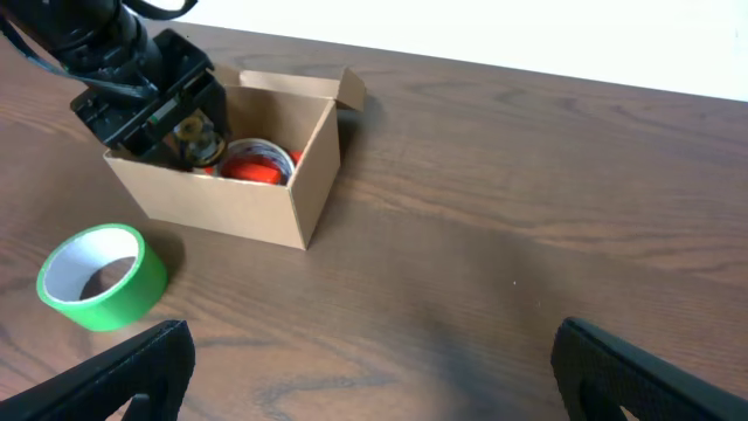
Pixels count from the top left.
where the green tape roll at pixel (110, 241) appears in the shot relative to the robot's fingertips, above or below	above
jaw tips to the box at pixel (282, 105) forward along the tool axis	360 millimetres
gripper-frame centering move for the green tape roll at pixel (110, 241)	261 millimetres to the left / 114 millimetres down
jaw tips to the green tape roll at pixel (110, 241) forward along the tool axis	254 millimetres
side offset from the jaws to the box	101 millimetres to the left
